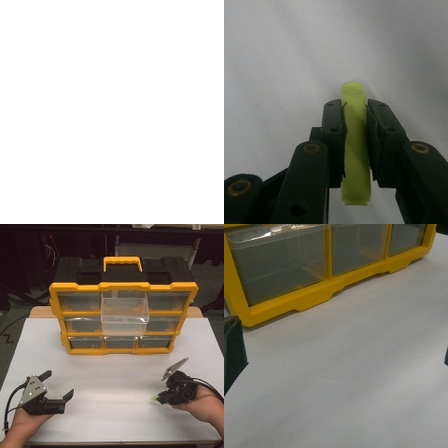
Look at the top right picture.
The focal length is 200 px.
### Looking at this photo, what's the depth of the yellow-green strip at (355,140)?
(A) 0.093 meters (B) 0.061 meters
(A)

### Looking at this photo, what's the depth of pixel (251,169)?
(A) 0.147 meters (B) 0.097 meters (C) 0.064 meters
(A)

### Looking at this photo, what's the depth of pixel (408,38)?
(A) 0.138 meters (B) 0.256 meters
(A)

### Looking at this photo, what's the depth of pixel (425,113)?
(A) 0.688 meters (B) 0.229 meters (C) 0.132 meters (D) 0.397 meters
(C)

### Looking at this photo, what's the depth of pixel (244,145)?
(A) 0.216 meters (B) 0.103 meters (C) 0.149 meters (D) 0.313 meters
(C)

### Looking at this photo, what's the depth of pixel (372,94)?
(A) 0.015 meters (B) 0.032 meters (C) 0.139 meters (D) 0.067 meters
(C)

